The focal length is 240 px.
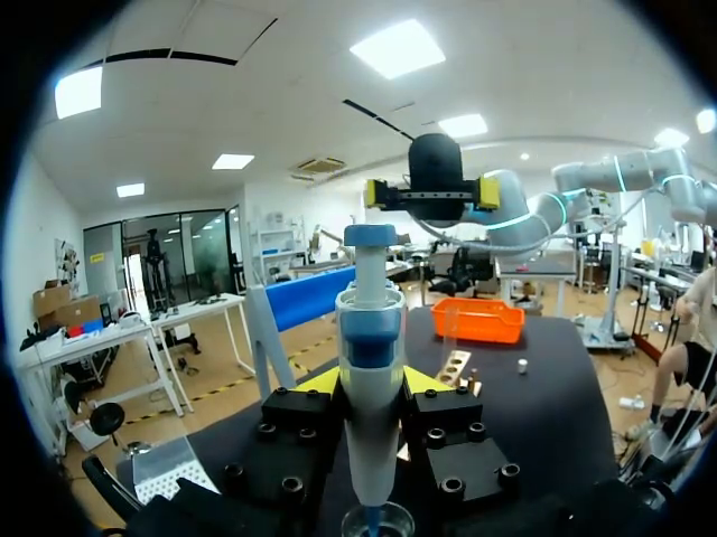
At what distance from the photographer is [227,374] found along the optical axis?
1.823 meters

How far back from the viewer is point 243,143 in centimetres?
257.5

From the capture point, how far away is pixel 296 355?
2267 millimetres

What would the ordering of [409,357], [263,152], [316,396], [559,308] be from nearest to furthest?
1. [316,396]
2. [409,357]
3. [559,308]
4. [263,152]

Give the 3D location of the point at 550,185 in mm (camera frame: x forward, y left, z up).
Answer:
(3773, -3937, 2053)

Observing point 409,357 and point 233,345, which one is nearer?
point 409,357

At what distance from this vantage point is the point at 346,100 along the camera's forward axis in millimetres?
1985

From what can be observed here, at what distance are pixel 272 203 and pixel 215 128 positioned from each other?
284.3cm

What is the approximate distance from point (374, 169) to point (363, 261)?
16.172 feet

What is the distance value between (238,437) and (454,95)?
3022mm

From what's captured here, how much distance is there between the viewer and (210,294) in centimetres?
479.2

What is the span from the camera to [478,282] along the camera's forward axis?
12.538 feet

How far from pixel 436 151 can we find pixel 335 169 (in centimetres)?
473.8

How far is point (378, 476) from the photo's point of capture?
0.280 ft

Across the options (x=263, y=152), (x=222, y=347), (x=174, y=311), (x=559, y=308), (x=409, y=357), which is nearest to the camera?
(x=409, y=357)

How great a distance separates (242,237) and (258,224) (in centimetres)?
51.8

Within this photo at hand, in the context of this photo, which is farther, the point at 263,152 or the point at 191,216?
the point at 191,216

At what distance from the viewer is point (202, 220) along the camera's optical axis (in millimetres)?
4565

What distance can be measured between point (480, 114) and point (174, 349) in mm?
5020

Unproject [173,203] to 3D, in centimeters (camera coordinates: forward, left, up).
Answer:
(389.1, 455.2, 176.7)

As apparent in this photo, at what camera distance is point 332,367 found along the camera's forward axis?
591mm

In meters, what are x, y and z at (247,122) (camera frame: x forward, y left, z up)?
(2.059, 1.434, 1.835)
